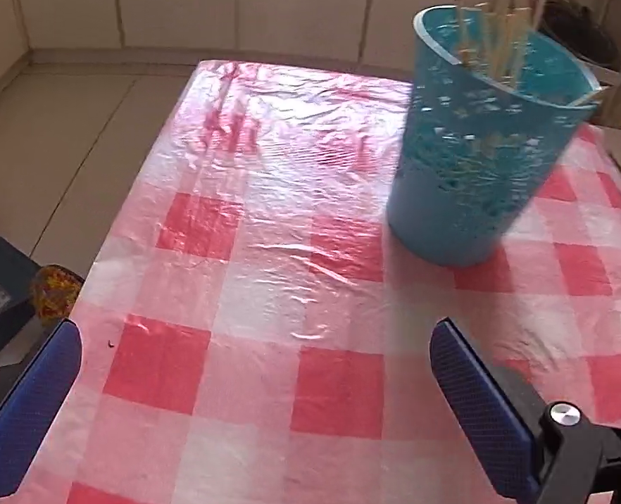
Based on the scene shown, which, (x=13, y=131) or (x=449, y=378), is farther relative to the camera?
(x=13, y=131)

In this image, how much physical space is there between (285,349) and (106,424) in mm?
117

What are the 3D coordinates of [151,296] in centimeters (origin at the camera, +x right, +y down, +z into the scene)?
(-10.3, 3.1, 27.1)

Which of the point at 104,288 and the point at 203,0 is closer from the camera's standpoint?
the point at 104,288

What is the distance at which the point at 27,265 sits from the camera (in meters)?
0.721

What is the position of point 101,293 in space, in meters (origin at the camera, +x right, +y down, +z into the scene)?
(-0.136, 0.030, 0.262)

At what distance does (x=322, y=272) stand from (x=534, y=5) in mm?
988

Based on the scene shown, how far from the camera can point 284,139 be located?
39.0 cm

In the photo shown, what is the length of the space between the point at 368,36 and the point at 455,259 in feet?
3.387

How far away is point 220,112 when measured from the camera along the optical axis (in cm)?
39.6

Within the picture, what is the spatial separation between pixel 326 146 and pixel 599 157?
0.357 meters

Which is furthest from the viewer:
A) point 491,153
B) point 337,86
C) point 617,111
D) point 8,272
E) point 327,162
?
point 617,111

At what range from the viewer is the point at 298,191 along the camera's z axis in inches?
13.80

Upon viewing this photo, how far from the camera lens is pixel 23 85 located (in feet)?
3.663

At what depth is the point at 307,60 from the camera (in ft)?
3.971

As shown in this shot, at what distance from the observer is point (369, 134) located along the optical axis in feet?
1.348

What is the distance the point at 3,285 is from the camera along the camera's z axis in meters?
0.682

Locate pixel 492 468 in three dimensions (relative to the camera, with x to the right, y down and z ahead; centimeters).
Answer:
(4.2, 4.9, 8.3)

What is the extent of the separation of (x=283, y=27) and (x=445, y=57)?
1.071 m

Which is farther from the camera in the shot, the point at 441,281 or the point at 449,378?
the point at 441,281

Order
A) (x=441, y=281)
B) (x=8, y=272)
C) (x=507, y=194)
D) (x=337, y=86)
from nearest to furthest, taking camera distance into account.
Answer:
(x=507, y=194) → (x=441, y=281) → (x=337, y=86) → (x=8, y=272)

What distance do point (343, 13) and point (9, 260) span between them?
105.1 centimetres

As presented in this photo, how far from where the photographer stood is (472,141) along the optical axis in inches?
8.97
